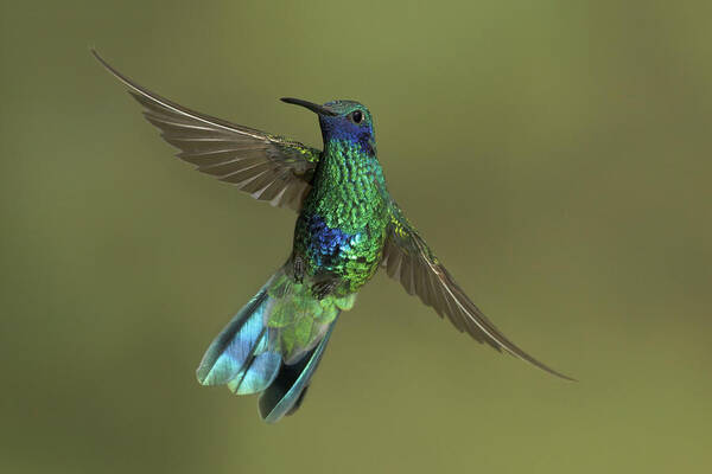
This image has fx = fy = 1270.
Tell me the distance between the spot at (413, 245) and the hummingbird seen at (319, 245).
Options: 1 cm | 3 cm | 2 cm
3 cm
depth of the hummingbird seen at (319, 245)
Options: 51 cm | 72 cm | 102 cm | 36 cm
36 cm
How far are the spot at (320, 303) and the spot at (331, 235) from each other?
Options: 21 cm | 43 cm | 5 cm | 10 cm
5 cm
Where along the depth axis is the spot at (320, 303), counting from the camera?
Options: 40 cm | 79 cm | 155 cm
40 cm
how far away is the spot at (234, 334) from the camera in this shot
Options: 91 cm | 60 cm | 39 cm
39 cm
Is the spot at (413, 245) less than 64 cm out from the lens?
Options: Yes | No
Yes
